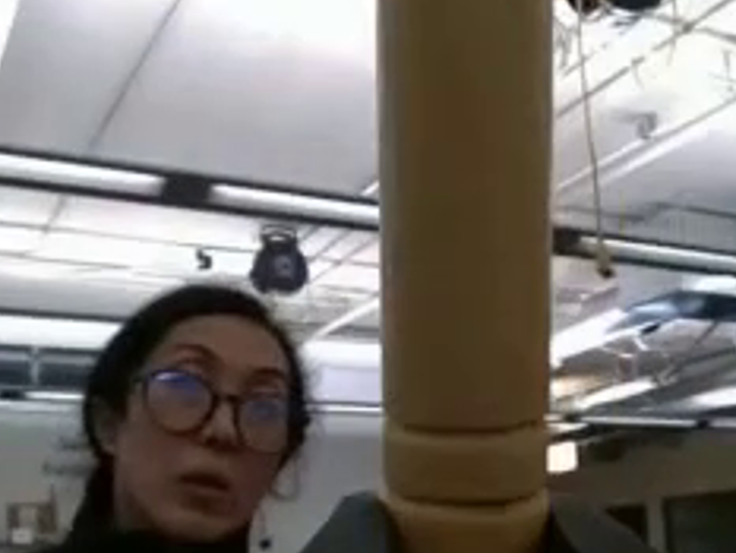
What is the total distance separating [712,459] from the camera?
5.134m

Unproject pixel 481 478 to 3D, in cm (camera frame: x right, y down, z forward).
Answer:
(1.1, 1.9, 9.4)

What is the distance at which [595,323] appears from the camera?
5079 millimetres

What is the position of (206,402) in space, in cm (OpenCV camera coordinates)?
(-10.3, 8.2, 64.6)

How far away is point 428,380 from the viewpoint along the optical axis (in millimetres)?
95

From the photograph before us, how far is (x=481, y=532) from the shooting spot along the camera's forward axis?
0.094 m

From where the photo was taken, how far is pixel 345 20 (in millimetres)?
3303

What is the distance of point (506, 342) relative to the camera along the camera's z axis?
9.5 centimetres

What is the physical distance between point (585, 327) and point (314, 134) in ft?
6.349

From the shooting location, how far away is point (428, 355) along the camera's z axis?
9.5 centimetres

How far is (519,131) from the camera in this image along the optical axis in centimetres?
9.4

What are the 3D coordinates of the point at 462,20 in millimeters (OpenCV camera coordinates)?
(9, -23, 94)

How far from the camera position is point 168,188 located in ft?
11.341

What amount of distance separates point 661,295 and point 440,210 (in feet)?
16.810

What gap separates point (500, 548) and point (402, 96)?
4.3 cm
